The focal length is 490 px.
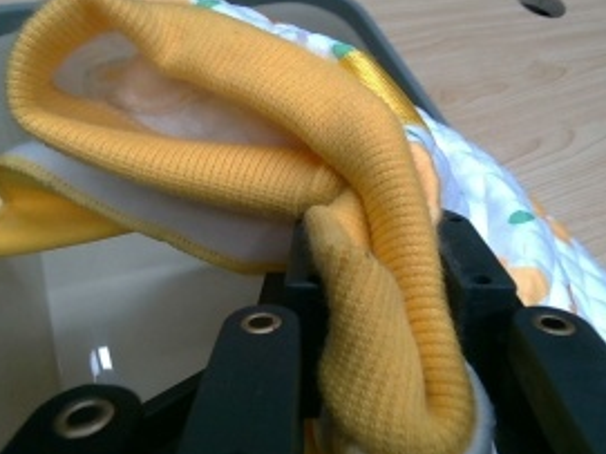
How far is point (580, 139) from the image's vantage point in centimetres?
34.8

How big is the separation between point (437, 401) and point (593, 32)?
0.48 metres

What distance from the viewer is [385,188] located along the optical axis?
3.25 inches

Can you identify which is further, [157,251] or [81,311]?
[157,251]

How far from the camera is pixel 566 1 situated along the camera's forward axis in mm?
451

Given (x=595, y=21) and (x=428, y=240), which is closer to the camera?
(x=428, y=240)

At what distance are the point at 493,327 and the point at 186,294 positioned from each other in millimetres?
191

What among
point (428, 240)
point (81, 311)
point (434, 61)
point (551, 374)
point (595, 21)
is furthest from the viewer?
point (595, 21)

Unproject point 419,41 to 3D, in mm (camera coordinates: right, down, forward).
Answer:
(95, -151, 387)

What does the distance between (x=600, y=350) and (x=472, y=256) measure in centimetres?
2.6

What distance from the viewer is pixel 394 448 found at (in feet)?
0.21

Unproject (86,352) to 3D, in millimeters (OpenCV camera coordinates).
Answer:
(-97, 56, 224)

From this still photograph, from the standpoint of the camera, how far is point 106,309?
23.6 cm

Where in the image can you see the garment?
[226,130]

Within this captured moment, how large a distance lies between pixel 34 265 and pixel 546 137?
0.33 m

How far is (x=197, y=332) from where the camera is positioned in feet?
0.77

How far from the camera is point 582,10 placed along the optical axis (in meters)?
0.45

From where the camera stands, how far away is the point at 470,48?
0.39 m
